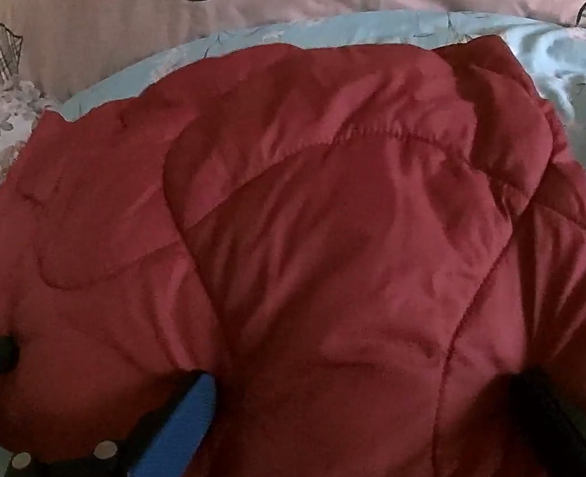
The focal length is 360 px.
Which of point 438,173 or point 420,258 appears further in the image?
point 438,173

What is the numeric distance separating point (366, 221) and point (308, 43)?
378mm

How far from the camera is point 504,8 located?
349 mm

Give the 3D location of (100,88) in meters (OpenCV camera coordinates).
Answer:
(-0.351, -0.265, 0.523)

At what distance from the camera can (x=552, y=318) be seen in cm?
8.6

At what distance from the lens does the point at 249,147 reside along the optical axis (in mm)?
145

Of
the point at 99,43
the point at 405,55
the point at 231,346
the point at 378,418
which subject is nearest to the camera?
the point at 378,418

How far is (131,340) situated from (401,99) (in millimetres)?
149

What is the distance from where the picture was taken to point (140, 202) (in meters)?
0.151

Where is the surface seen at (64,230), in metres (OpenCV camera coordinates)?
(-0.119, -0.007, 0.156)

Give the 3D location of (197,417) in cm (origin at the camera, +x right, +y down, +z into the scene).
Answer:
(-3.0, 5.0, 9.1)

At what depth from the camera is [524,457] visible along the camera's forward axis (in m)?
0.069

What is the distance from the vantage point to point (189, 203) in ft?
0.461

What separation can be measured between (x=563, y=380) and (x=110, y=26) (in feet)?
2.234

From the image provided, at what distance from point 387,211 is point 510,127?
8.0 cm

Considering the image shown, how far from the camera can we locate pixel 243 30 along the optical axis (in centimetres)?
45.2

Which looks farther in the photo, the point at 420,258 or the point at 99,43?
the point at 99,43

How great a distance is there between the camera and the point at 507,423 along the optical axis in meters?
0.079

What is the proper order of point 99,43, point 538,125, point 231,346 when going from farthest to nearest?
point 99,43 → point 538,125 → point 231,346

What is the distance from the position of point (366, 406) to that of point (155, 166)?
14.9 centimetres

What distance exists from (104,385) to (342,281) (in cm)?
9.2

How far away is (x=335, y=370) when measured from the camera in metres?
0.090

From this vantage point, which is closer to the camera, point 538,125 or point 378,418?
point 378,418
